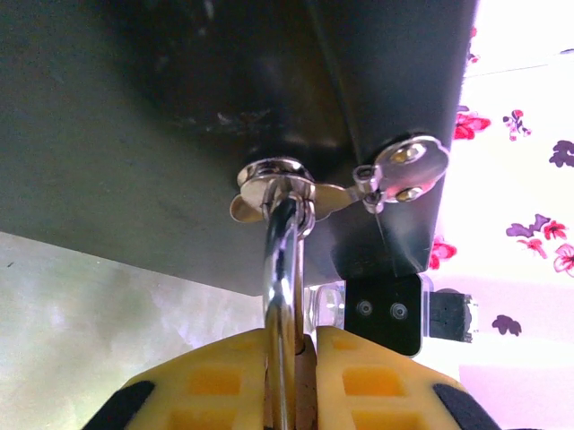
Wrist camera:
### Give the depth of the padlock at (305, 386) relative to the camera. Tell me briefly.
Its depth is about 7.3 cm.

### Which sits closer to the camera, point (398, 210) or point (518, 290), in this frame? Tell me briefly.
Point (398, 210) is nearer.

### Checking: how far is point (398, 210) from point (567, 282)? Tell me briefly.
They're about 65.7 cm apart.

